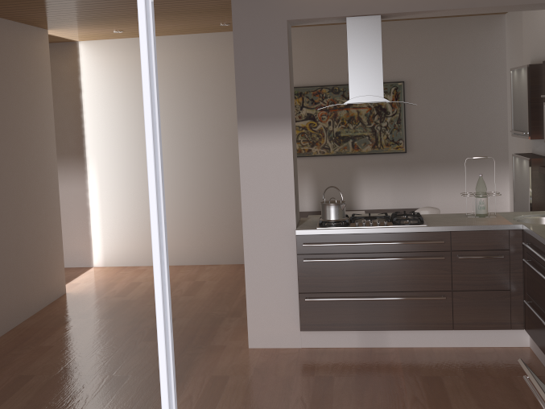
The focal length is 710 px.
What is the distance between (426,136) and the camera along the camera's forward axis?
26.3ft

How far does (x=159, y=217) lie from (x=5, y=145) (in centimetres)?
473

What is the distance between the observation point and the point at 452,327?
5.21 m

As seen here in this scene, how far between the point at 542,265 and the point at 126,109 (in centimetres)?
526

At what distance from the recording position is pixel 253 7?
5.11 meters

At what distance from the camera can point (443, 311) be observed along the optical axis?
5.20 m

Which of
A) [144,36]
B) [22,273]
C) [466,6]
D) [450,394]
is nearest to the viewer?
[144,36]

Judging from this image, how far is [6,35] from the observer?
20.2 feet

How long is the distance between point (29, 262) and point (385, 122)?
4060mm

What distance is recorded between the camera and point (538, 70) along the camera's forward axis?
18.6ft

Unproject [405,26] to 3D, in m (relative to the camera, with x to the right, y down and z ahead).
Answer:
(1.47, -1.97, 7.86)

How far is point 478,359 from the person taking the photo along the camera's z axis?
5.05 metres

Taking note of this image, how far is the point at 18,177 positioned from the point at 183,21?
2179 millimetres

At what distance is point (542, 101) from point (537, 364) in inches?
81.8

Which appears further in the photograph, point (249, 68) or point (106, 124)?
point (106, 124)

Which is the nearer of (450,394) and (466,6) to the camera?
(450,394)

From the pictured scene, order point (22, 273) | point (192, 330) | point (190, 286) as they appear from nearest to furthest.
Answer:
point (192, 330), point (22, 273), point (190, 286)

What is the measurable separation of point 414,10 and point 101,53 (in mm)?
4450

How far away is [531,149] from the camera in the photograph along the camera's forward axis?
6327 millimetres

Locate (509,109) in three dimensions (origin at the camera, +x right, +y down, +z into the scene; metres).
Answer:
(2.57, -1.03, 7.75)

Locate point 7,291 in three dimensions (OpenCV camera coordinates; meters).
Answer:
(-2.28, 0.74, 6.14)

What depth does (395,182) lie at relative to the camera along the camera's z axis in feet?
26.6

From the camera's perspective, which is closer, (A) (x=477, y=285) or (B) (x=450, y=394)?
(B) (x=450, y=394)
